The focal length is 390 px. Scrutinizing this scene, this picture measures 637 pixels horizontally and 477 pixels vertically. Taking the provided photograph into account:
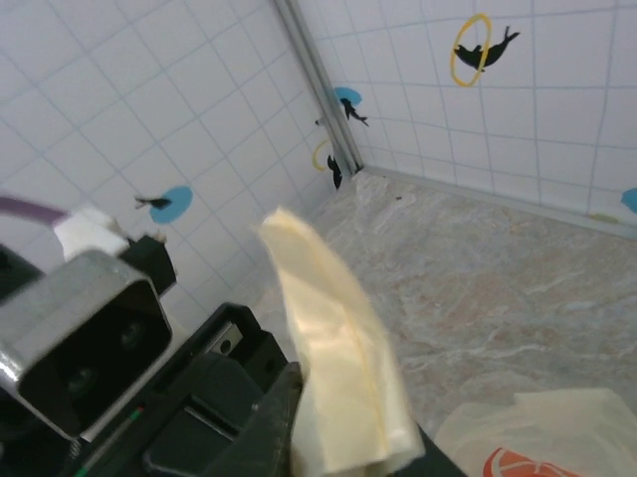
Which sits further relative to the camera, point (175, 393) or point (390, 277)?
point (390, 277)

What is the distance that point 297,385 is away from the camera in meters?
0.081

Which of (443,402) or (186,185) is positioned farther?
(186,185)

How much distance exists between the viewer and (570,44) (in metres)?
0.438

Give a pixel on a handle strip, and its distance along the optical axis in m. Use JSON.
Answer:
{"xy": [337, 371], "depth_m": 0.076}

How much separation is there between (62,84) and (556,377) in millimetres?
728

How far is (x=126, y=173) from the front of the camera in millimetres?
618

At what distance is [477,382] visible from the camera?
0.461 meters

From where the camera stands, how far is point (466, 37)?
1.702 feet

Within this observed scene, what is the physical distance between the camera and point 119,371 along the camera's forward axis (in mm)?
121

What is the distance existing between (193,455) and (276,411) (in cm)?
8.1

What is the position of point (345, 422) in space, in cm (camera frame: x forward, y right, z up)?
(6.9, 0.4, -3.3)

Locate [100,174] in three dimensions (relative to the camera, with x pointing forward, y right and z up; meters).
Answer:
(0.594, -0.342, 0.100)

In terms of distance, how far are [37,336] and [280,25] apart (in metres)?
0.739

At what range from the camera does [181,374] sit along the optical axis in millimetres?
158

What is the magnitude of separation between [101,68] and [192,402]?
0.580 metres

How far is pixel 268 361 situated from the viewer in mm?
198

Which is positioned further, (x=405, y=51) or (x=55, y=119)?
(x=405, y=51)
